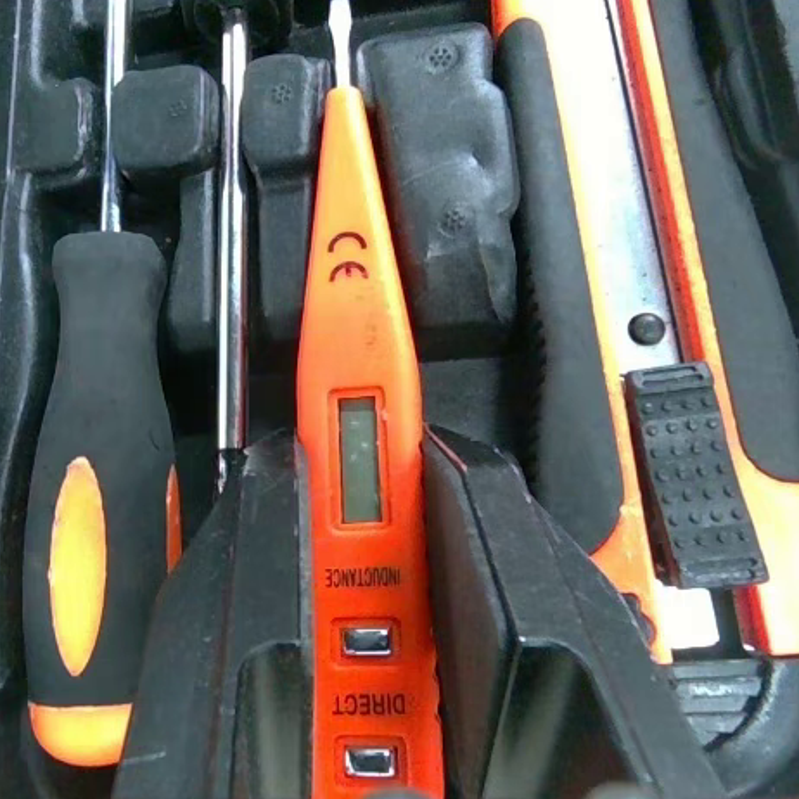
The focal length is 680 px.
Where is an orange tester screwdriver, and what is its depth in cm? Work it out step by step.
Location: (353, 429)
Edges: (298, 407), (419, 402)
Span in the image = √((419 - 298)² + (407 - 402)²) = 121 px
Real span ≈ 1.6 cm
Depth = focal length × real span / span in the image = 680 × 1.6 / 121 = 9.0 cm
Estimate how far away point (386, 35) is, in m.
0.120
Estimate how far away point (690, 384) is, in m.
0.094
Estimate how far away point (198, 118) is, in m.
0.109
